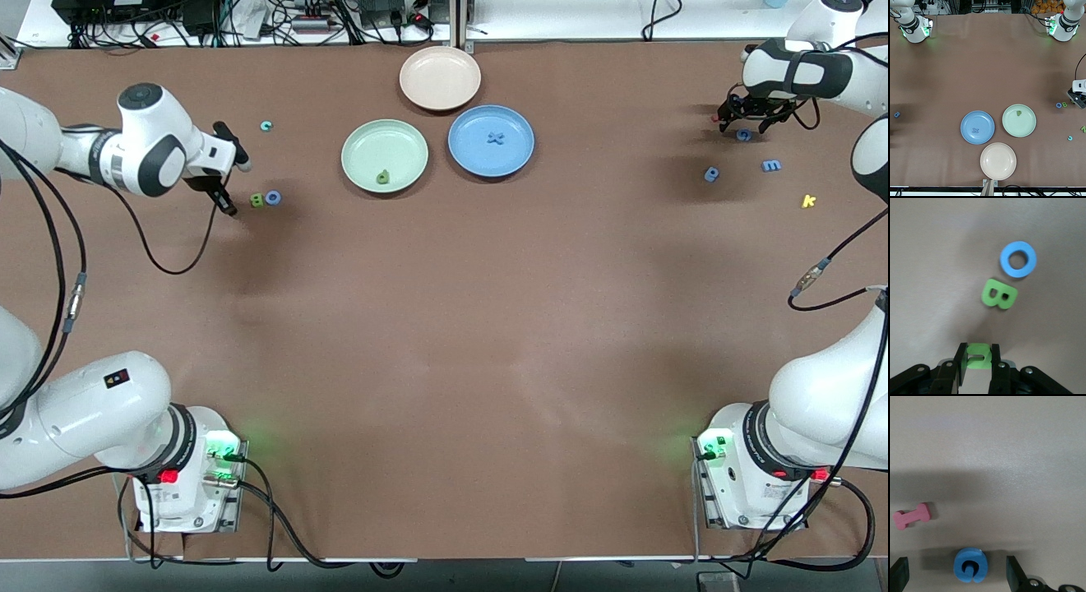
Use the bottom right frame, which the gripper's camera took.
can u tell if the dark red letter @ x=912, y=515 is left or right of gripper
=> left
